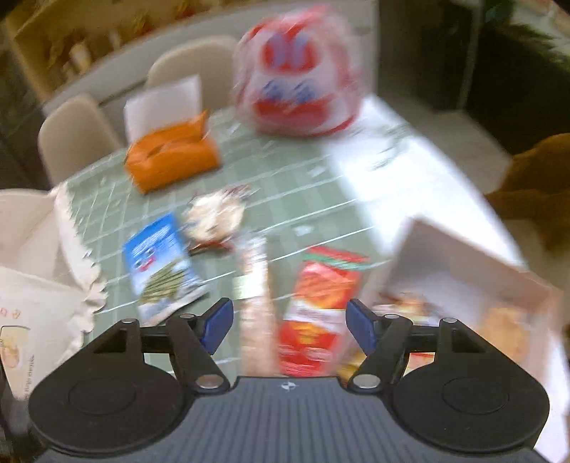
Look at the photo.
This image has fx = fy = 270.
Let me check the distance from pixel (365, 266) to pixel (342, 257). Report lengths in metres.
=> I get 0.029 m.
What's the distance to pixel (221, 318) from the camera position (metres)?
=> Maybe 0.111 m.
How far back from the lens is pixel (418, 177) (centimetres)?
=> Close to 34.5 cm.
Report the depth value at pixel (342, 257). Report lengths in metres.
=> Roughly 0.290 m.
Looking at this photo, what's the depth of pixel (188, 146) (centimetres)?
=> Its depth is about 37.8 cm.
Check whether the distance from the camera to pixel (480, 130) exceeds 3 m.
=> No
